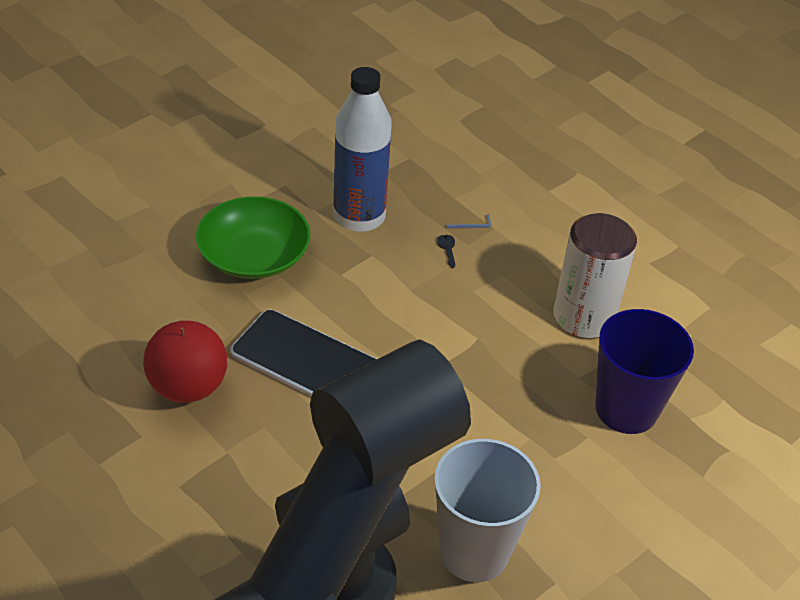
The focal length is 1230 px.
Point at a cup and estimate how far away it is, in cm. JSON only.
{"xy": [483, 496], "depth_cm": 108.7}
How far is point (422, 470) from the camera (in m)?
1.151
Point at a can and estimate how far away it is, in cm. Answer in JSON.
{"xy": [593, 273], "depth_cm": 120.8}
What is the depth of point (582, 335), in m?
1.271
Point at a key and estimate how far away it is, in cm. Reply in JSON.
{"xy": [448, 246], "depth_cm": 135.7}
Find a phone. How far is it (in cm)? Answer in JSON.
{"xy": [296, 352], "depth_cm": 123.2}
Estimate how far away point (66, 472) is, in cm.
112.7
